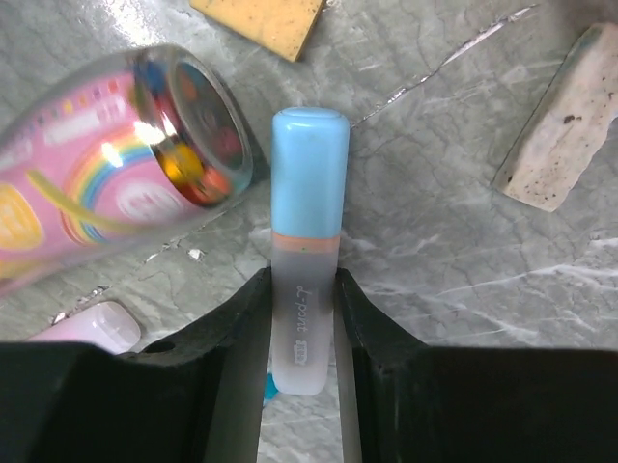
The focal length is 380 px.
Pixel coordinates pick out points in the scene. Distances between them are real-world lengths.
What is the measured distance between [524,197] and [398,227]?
4.3cm

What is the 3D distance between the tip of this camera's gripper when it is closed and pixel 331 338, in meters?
0.03

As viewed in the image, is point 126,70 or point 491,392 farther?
point 126,70

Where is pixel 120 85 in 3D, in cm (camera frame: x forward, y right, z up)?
(8.5, -4.4, 3.3)

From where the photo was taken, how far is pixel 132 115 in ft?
0.28

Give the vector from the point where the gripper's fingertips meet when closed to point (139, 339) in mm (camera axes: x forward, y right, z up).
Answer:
(11, -70, -28)

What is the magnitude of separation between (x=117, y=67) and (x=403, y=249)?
109mm

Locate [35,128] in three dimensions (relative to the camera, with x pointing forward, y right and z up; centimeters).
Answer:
(9.1, -6.8, 2.4)

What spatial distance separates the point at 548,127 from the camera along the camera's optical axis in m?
0.12

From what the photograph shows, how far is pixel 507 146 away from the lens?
129mm

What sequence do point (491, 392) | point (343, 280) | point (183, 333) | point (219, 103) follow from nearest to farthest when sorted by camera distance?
point (491, 392)
point (183, 333)
point (219, 103)
point (343, 280)

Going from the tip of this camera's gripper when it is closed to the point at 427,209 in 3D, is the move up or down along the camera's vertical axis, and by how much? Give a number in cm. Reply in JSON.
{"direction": "up", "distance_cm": 2.6}

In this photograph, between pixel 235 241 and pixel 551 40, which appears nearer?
pixel 551 40

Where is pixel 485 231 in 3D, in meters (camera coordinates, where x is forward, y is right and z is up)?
(0.142, 0.063, -0.001)

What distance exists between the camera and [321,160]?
0.370 feet

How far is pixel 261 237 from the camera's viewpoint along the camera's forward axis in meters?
0.14

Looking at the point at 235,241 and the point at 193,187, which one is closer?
the point at 193,187

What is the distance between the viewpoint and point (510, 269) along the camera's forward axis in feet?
0.49

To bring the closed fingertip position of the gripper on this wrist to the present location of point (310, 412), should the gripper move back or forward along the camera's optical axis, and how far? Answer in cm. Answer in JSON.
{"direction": "forward", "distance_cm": 3.5}

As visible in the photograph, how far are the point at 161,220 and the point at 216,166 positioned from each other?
19 mm

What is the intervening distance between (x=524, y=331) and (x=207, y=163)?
14.8cm

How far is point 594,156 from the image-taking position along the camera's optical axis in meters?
0.13

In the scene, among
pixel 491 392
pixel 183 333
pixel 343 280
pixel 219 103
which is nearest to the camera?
pixel 491 392

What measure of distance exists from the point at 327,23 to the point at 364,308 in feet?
0.28

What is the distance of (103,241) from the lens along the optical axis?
99 mm

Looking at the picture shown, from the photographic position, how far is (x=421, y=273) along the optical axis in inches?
5.91

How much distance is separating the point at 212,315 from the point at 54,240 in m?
0.05
